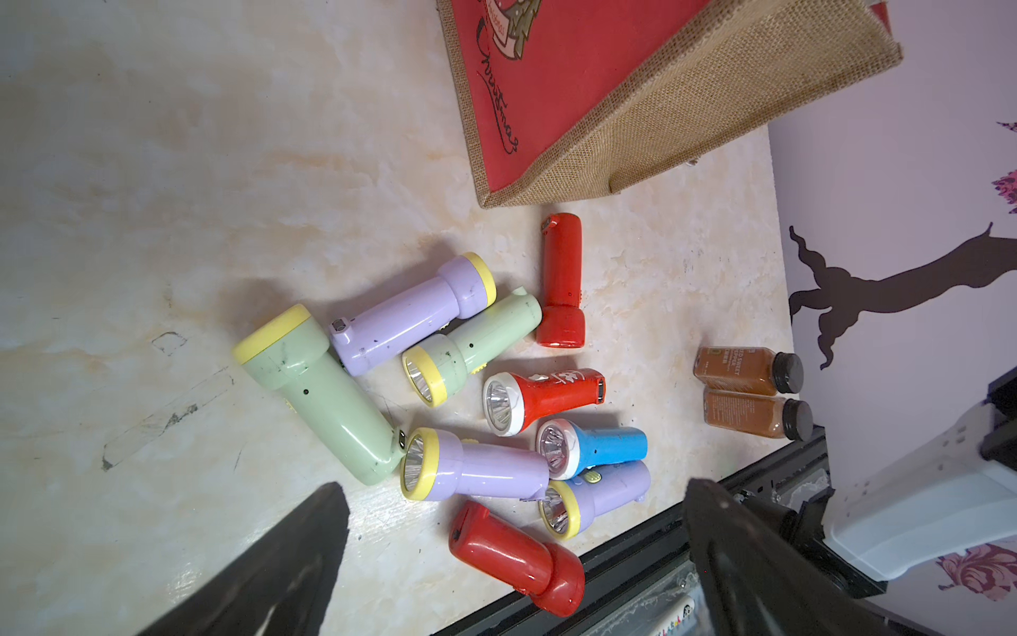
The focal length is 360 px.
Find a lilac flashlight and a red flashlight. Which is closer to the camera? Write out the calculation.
Lilac flashlight: at (372, 336), depth ~ 23.9 cm
Red flashlight: at (492, 546), depth ~ 27.3 cm
Depths: 23.9 < 27.3
Closer: lilac flashlight
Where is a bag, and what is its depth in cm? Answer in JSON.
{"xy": [601, 91], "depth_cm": 20.7}
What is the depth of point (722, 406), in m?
0.46
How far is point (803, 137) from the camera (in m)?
0.69
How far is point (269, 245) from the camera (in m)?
0.24
